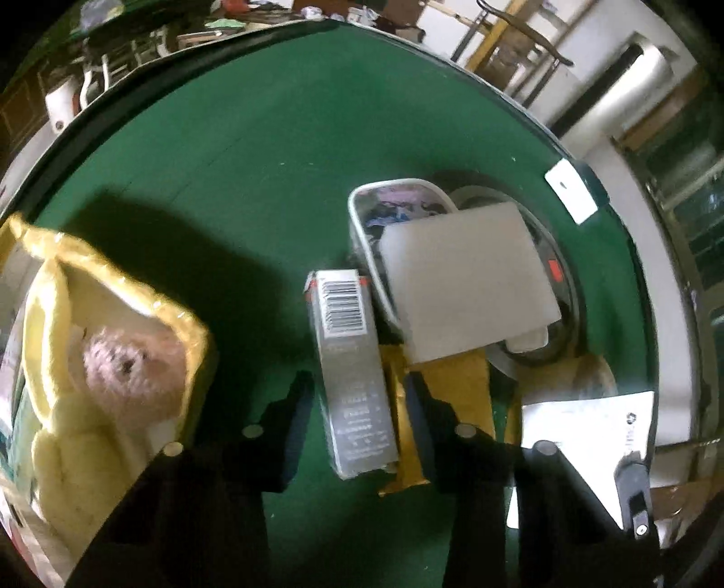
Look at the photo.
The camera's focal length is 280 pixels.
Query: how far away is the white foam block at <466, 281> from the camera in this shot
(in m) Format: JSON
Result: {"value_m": 0.117}
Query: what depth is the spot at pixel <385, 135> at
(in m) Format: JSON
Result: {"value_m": 0.205}
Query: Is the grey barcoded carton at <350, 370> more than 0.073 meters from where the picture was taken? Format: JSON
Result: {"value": true}
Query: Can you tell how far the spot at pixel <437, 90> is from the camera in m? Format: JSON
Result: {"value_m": 0.287}
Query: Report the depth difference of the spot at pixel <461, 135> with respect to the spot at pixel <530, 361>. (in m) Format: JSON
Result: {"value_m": 0.075}
